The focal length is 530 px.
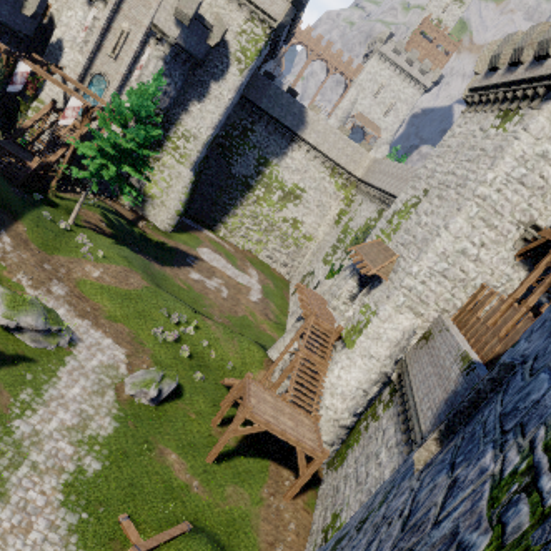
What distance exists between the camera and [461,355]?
742 inches

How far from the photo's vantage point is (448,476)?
465 centimetres

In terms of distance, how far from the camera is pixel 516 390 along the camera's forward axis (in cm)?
527

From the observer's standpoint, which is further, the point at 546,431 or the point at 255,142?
the point at 255,142

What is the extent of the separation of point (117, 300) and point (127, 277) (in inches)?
113

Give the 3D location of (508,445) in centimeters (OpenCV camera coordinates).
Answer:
(156, 117, 363)

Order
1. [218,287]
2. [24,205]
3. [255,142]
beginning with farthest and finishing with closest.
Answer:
[255,142]
[218,287]
[24,205]

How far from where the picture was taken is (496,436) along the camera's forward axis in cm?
422

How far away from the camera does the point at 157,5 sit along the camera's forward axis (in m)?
43.0

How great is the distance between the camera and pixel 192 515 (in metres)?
18.8

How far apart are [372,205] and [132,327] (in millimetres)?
28167

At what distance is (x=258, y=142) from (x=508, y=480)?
187ft

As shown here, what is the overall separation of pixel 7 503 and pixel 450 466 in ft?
46.4

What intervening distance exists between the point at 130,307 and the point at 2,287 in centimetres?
788

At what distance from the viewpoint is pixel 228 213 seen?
58.7 metres

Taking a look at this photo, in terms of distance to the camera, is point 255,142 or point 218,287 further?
point 255,142

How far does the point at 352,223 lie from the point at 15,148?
2985cm

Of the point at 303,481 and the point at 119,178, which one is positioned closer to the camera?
the point at 303,481

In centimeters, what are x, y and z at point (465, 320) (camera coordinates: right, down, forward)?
(821, 214, 2408)

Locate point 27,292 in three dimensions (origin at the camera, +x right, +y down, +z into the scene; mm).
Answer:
(-12361, 905, 25567)

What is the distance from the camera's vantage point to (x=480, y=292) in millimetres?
25185

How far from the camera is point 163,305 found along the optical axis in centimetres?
3281

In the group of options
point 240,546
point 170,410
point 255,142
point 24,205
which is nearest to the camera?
point 240,546
